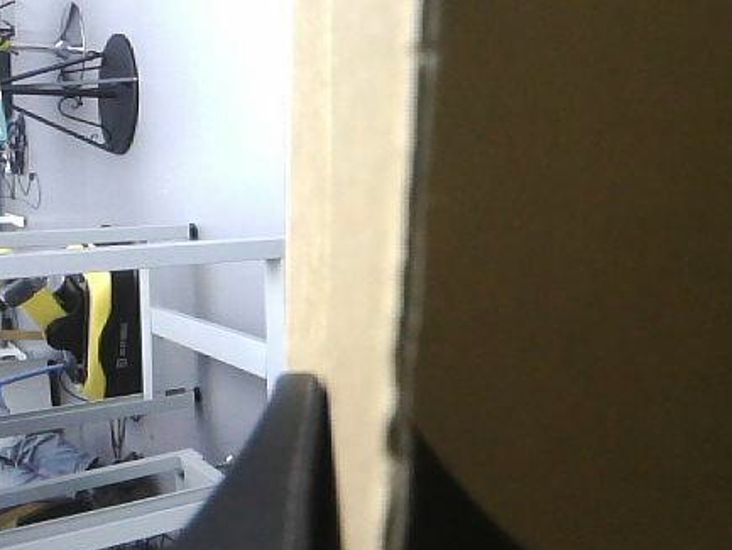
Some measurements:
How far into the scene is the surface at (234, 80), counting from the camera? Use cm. 225.4 centimeters
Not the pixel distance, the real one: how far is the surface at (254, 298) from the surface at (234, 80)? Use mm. 603 millimeters
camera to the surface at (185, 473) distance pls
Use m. 2.560 meters
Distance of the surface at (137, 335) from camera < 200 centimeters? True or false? false
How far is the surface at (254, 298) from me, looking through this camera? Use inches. 90.3 inches
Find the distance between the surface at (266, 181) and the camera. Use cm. 216.2 centimeters
